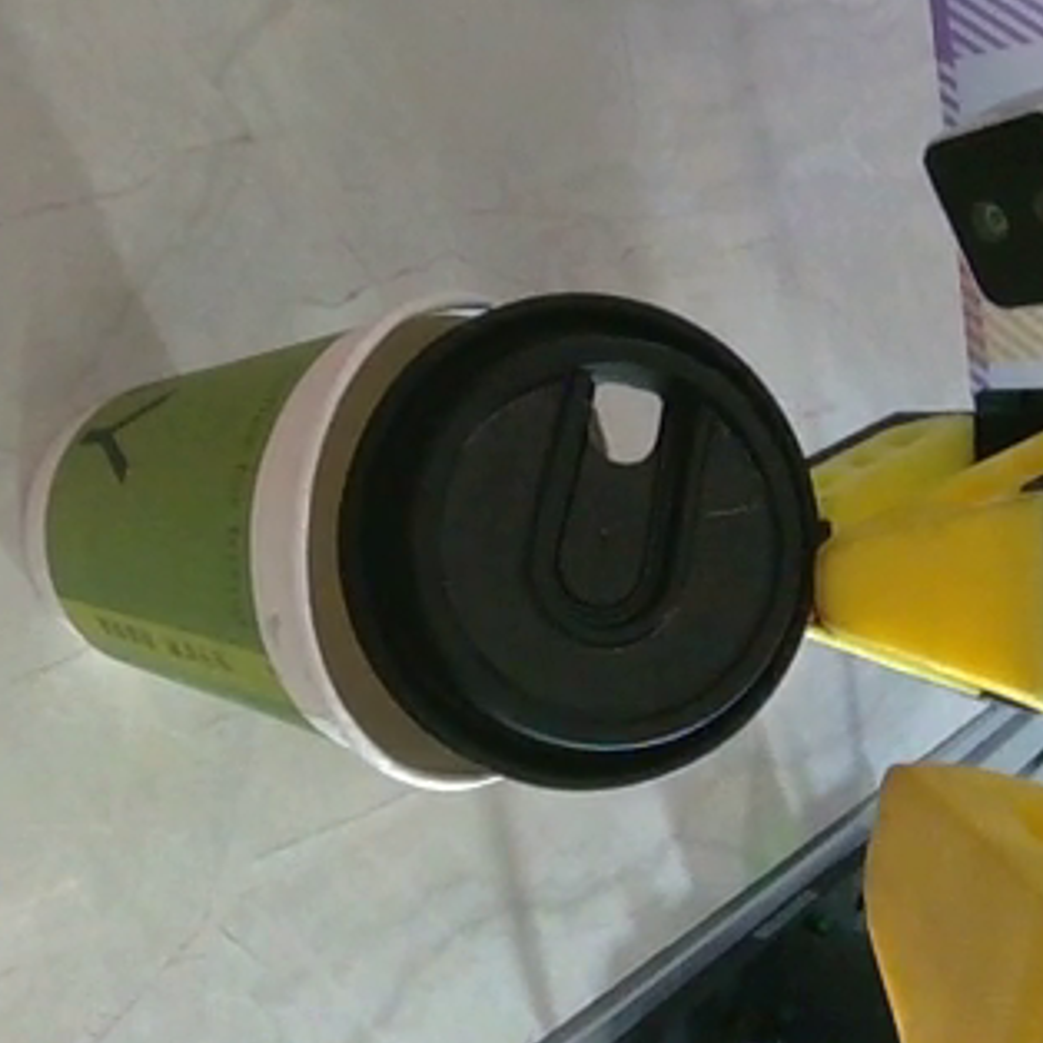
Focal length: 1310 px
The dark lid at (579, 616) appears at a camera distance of twenty-two centimetres.
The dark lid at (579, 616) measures eight centimetres across.
